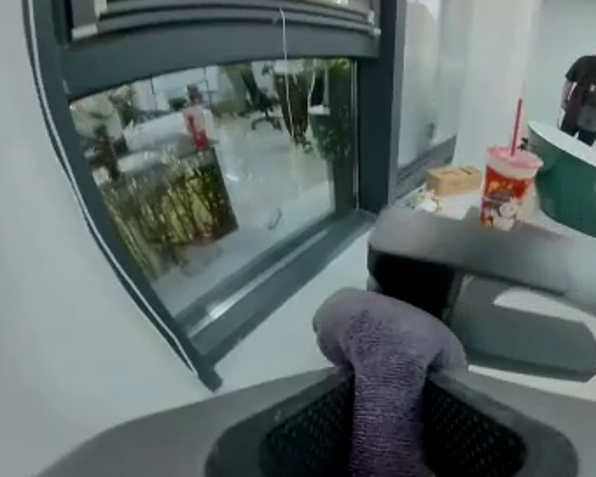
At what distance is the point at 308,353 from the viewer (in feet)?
2.011

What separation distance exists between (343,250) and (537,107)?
12.905 feet

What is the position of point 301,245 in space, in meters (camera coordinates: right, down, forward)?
(0.011, 0.023, 0.894)

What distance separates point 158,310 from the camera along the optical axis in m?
0.431

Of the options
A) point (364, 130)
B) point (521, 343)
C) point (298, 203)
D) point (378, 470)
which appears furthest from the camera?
point (298, 203)

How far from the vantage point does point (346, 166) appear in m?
0.947

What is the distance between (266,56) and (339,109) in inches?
17.46

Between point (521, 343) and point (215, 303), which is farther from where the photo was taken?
point (215, 303)

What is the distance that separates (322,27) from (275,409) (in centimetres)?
66.0

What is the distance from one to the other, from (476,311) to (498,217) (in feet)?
0.996

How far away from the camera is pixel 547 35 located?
196.6cm

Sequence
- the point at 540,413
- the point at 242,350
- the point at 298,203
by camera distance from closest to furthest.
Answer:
the point at 540,413, the point at 242,350, the point at 298,203

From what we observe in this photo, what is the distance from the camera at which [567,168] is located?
118.3cm

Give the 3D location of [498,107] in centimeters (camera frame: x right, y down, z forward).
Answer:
(103.5, -74.1, 105.5)

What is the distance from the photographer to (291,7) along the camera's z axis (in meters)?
0.424

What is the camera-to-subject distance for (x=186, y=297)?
769mm

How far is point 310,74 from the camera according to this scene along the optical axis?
2.503 feet

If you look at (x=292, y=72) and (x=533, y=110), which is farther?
(x=533, y=110)

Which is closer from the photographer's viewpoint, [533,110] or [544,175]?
[544,175]

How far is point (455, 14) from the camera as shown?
114.3cm

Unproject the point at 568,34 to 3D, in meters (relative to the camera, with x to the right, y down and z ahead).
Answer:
(3.325, -2.892, 1.735)

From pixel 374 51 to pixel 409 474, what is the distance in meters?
0.854

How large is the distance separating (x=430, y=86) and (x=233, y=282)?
1509mm
